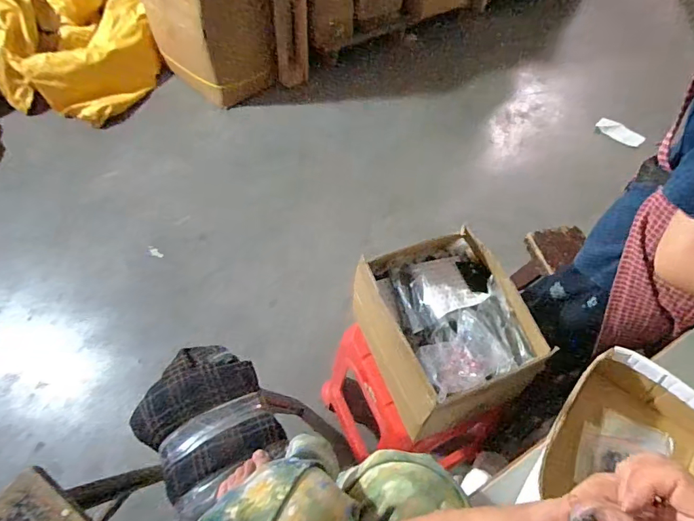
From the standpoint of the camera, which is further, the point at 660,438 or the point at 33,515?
the point at 33,515

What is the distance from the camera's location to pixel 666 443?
0.561 metres

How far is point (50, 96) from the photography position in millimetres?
2409

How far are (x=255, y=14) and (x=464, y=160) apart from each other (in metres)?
1.347

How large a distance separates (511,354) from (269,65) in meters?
2.288

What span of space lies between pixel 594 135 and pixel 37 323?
2802mm

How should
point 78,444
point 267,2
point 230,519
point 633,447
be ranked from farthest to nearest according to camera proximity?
point 267,2 > point 78,444 > point 633,447 > point 230,519

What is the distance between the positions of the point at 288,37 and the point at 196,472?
7.751ft

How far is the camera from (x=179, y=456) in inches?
32.18

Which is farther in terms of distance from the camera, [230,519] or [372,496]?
[372,496]

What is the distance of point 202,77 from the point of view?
249.8 cm

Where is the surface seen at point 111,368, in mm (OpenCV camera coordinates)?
(-802, 370, 1585)

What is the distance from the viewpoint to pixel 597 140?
2438 mm

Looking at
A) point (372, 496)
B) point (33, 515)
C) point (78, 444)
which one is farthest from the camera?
point (78, 444)

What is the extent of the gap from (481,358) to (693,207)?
1.312 feet

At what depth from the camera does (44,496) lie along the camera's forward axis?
2.619 feet

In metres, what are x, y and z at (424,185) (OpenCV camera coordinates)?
(0.451, -0.428, 2.522)

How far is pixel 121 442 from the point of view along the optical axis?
1395 mm

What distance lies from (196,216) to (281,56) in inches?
44.10

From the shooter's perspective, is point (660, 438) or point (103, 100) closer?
point (660, 438)

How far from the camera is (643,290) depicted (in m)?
0.705

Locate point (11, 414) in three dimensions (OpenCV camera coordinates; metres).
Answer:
(-1.038, 0.478, 1.456)

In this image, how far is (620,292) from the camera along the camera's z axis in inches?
28.76
